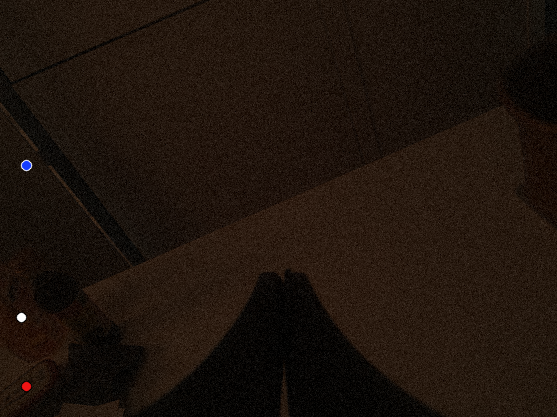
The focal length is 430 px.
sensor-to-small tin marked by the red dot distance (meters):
0.726
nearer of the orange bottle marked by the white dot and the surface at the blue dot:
orange bottle marked by the white dot
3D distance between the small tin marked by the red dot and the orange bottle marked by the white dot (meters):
0.118
